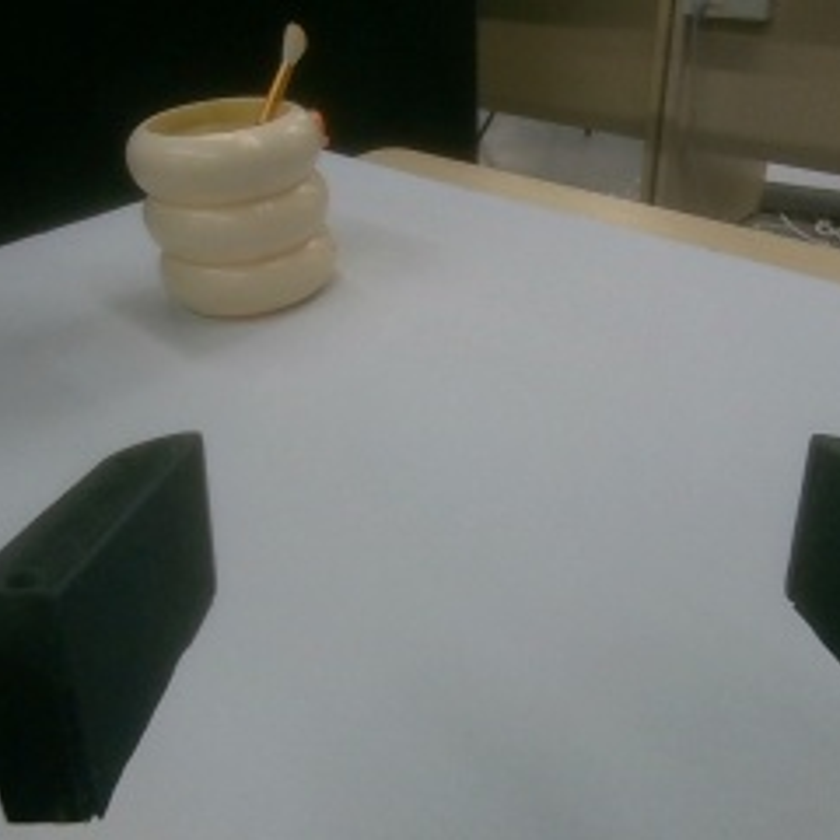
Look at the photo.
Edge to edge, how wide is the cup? 10cm
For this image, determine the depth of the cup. 38cm
